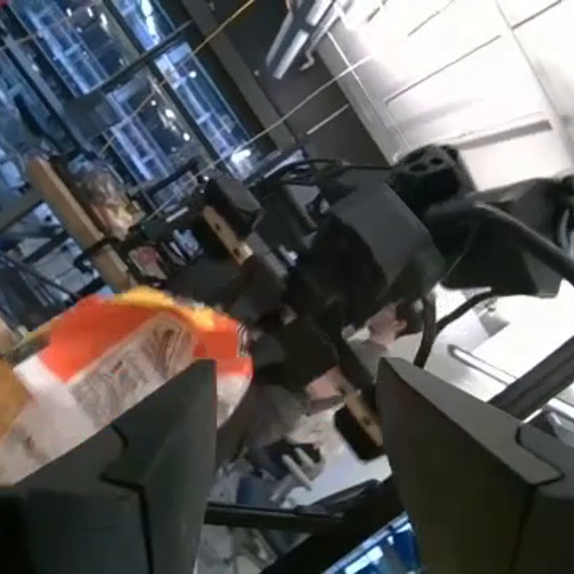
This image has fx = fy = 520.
The distance separating the packet near (115, 348) from the fingertips is 7 cm.
